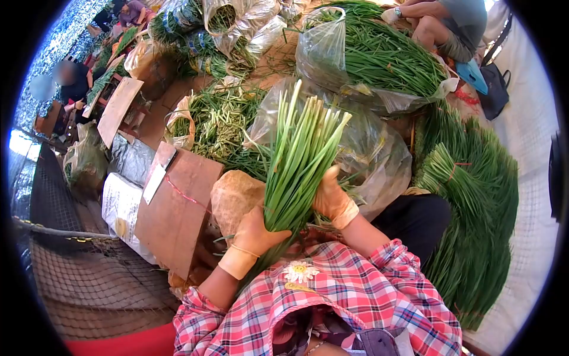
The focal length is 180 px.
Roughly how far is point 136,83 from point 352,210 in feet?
4.535

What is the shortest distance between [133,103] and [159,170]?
1.156 metres

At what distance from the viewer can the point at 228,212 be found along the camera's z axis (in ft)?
1.351

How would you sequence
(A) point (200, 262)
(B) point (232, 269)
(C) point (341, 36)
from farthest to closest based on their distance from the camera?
(A) point (200, 262) > (C) point (341, 36) > (B) point (232, 269)

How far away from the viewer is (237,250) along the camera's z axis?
291mm

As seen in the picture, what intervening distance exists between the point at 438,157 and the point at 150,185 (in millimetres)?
1183

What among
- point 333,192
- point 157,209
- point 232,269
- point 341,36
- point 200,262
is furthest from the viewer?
point 200,262

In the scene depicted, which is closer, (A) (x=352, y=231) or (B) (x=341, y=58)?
(A) (x=352, y=231)

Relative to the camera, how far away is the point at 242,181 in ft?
1.471

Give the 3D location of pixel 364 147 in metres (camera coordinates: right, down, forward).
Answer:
(0.304, -0.117, 0.659)

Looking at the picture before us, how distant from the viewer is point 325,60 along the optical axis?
1.407 ft

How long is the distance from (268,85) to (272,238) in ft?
2.864

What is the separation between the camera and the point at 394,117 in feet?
2.548

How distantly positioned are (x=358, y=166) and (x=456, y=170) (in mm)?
455

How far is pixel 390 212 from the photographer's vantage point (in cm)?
48.3

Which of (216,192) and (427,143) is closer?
(216,192)

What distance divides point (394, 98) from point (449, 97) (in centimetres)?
100.4

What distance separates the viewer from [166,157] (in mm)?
625

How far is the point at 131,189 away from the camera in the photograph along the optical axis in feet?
2.356

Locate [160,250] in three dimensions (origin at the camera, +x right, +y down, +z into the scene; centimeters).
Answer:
(-50.1, 28.9, 55.0)

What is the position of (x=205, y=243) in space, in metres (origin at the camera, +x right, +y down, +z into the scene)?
(-0.350, 0.286, 0.695)

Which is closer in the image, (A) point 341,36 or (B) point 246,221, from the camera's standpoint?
(B) point 246,221

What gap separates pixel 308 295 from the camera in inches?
6.47
